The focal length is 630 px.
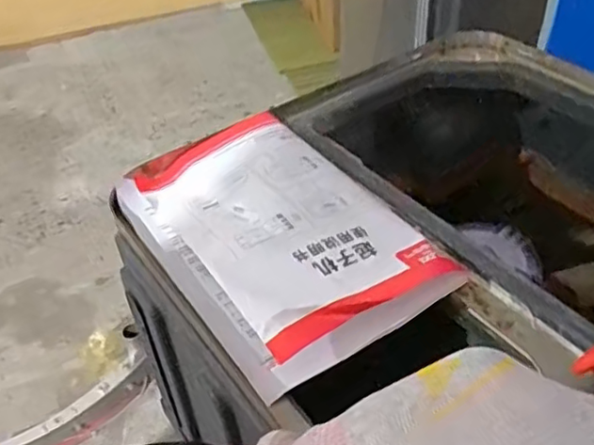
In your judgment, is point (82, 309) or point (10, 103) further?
point (10, 103)

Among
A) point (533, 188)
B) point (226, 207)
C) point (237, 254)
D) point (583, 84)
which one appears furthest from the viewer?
point (533, 188)

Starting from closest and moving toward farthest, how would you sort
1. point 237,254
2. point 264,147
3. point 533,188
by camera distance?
1. point 237,254
2. point 264,147
3. point 533,188

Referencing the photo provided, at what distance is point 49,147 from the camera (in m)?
1.454

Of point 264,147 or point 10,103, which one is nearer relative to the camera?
point 264,147

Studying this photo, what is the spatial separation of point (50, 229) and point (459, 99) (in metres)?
1.024

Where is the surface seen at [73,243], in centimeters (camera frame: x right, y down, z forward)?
(-45.7, 4.2, 127.4)

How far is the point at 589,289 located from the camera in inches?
17.62

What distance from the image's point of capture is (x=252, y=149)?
44.1 centimetres

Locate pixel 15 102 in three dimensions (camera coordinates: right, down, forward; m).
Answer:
(-0.780, -0.334, 1.725)

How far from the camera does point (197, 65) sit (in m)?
1.774

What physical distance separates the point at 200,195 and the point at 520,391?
0.981 ft

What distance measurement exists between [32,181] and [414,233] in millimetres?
1270

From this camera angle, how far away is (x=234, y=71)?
69.11 inches

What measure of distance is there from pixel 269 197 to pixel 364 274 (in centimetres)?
8.6

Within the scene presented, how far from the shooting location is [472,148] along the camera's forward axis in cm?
59.1

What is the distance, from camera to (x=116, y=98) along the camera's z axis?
5.349ft

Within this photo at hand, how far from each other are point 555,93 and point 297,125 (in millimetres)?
230

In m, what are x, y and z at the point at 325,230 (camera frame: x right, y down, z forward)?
(0.017, 0.005, 0.368)

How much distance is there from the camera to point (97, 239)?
1277mm

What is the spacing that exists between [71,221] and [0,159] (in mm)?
303

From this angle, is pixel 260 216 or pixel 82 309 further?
pixel 82 309

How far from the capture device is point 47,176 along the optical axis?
56.68 inches
